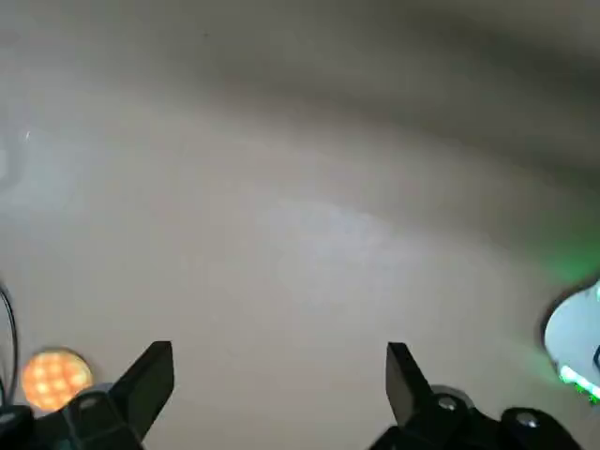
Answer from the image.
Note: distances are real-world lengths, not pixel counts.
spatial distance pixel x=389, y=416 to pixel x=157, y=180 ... 56 centimeters
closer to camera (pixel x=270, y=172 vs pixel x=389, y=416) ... pixel x=270, y=172
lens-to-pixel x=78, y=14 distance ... 47 centimeters
